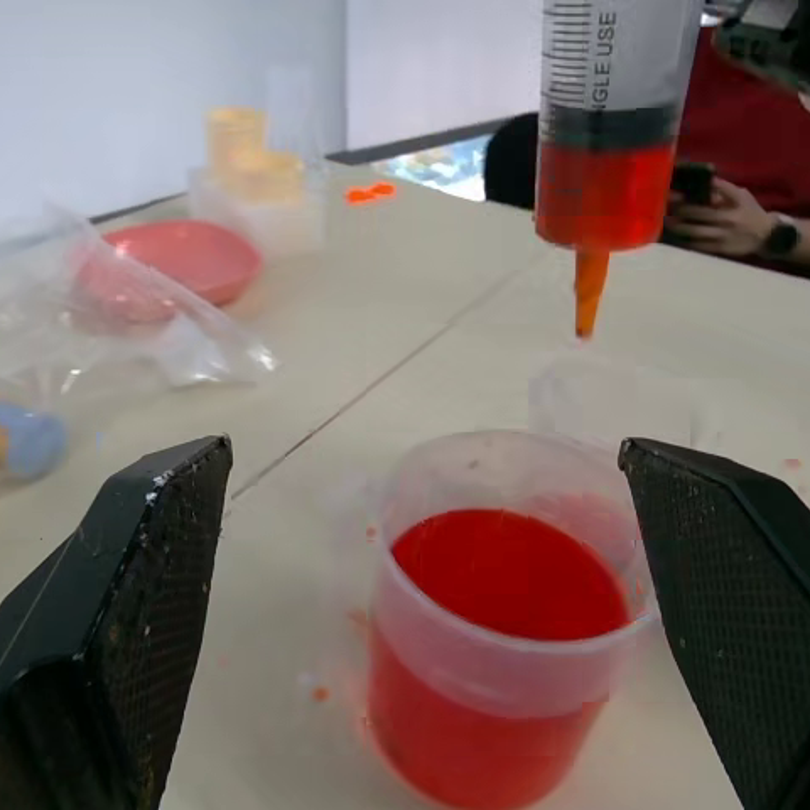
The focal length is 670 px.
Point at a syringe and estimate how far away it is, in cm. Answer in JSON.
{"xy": [615, 54], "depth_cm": 17.4}
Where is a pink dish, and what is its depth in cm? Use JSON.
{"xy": [225, 265], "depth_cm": 54.6}
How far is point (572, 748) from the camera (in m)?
0.228
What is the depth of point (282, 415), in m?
0.418
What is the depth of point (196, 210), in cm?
64.5
